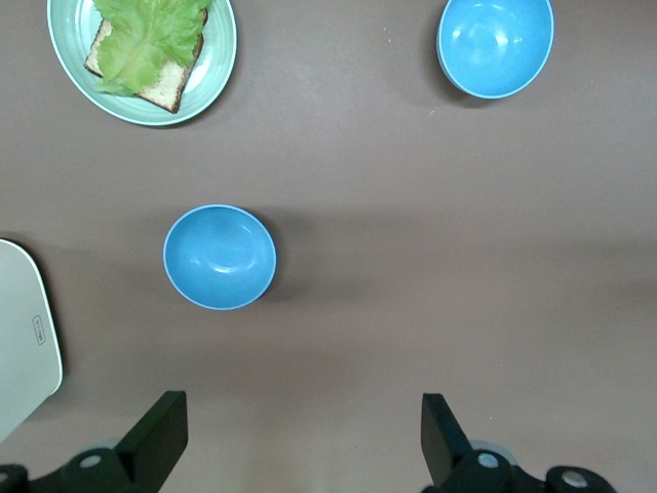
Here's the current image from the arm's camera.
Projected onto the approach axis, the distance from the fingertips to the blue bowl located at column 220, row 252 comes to 366 mm.
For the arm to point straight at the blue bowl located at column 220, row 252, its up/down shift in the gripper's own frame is 29 mm up.
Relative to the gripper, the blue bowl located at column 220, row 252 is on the left.
